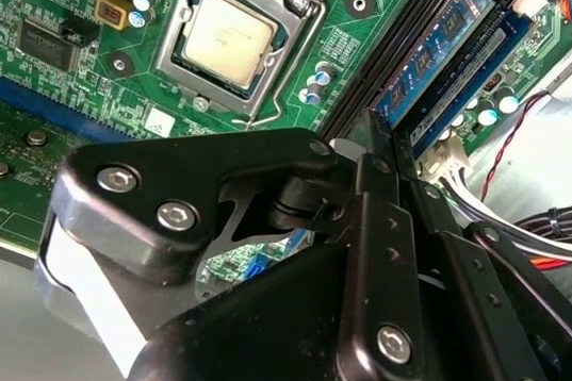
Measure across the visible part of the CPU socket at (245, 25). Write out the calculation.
True span ≈ 5.2 cm
Edge pixels: (176, 4), (308, 44)
Span in pixels = √((308 − 176)² + (44 − 4)²) = 138 px
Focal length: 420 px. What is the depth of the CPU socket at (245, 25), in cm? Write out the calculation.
Distance = focal length × true span ÷ span in pixels = 420 × 5.2 ÷ 138 = 15.8 cm
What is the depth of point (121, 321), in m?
0.070
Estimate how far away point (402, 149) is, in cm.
15.0
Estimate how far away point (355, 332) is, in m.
0.067
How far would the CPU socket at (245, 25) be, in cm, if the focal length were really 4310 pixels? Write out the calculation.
Distance = focal length × true span ÷ span in pixels = 4310 × 5.2 ÷ 138 = 162.4 cm
